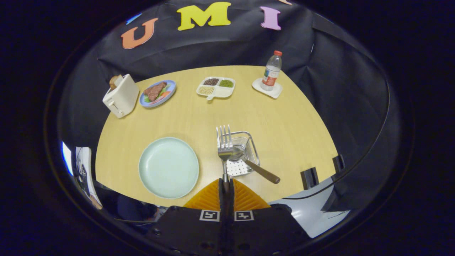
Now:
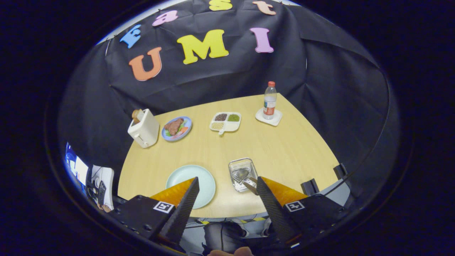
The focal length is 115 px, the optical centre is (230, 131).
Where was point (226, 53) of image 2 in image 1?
[228, 23]
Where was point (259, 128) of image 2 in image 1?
[256, 98]
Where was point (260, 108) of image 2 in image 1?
[258, 77]
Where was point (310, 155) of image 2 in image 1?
[311, 138]
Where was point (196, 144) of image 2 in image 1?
[178, 111]
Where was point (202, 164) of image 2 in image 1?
[183, 136]
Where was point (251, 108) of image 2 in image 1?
[248, 76]
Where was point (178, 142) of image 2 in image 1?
[157, 108]
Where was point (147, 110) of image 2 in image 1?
[127, 75]
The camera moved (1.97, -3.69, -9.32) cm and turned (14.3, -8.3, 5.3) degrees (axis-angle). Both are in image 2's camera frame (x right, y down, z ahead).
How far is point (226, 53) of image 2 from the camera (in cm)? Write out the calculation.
Same point in image 1: (228, 23)
Lens distortion: too large to triangulate
Depth by eye ≈ 65.8 cm
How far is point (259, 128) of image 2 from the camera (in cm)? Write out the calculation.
Same point in image 1: (256, 98)
Lens distortion: too large to triangulate
Depth by eye ≈ 54.6 cm
